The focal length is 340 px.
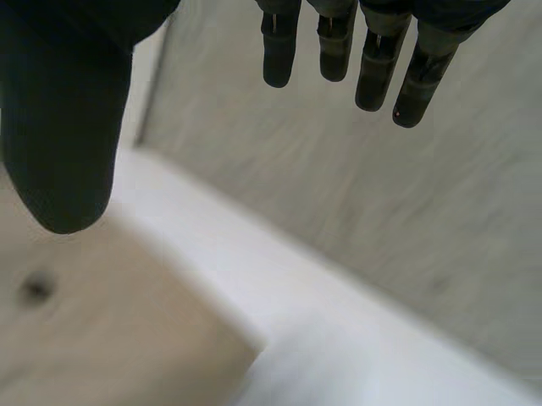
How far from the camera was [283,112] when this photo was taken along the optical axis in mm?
660

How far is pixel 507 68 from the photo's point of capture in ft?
1.516

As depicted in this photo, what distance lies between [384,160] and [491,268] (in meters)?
0.226

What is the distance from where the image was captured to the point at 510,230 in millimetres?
471

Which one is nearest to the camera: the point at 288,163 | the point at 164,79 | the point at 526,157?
the point at 526,157

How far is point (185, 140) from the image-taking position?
2.667 ft

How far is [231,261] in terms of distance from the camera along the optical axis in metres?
0.506

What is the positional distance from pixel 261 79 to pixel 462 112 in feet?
1.235

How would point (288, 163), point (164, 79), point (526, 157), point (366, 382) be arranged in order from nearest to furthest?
point (366, 382) < point (526, 157) < point (288, 163) < point (164, 79)

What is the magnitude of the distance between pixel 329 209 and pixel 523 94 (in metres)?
0.331

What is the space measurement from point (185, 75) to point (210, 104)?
0.115 m

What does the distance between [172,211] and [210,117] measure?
0.267 m

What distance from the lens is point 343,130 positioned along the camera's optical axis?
59.6 cm

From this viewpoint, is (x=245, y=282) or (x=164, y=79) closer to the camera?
(x=245, y=282)

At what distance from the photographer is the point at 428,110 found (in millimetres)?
518

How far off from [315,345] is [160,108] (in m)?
0.706

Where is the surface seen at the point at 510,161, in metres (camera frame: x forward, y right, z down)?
(0.467, 0.342, -0.055)

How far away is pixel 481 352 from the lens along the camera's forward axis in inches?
19.57

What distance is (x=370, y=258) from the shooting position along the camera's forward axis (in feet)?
1.909

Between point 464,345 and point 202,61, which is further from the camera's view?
point 202,61

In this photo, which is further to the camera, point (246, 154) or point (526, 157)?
point (246, 154)

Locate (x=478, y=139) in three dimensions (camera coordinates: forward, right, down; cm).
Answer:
(48.6, 30.9, -8.9)

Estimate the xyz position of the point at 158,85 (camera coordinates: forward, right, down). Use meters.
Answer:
(0.861, -0.283, -0.297)
